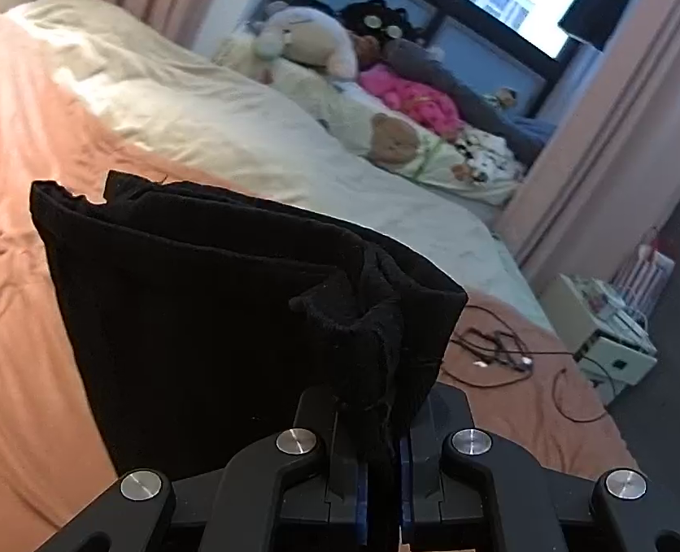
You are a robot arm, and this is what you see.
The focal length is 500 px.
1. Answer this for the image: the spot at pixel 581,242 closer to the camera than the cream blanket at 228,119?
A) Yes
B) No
B
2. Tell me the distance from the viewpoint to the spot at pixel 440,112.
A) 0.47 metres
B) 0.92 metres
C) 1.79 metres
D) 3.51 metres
C
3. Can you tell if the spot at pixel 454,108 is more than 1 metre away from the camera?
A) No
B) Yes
B
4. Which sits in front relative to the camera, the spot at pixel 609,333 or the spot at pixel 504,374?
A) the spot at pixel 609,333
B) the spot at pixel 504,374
B
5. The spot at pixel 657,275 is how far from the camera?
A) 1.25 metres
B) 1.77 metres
B
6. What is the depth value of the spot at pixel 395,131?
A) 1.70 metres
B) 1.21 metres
A
